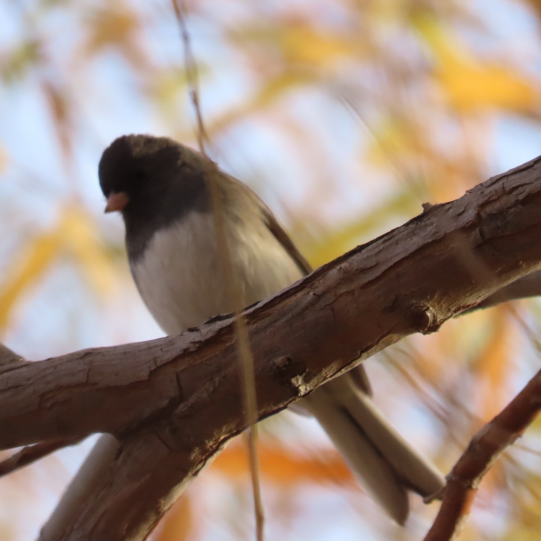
the dark-eyed junco at (259, 270) estimated length (cm):
14.0
the dark-eyed junco at (259, 270) distance to camera (cm):
27.4
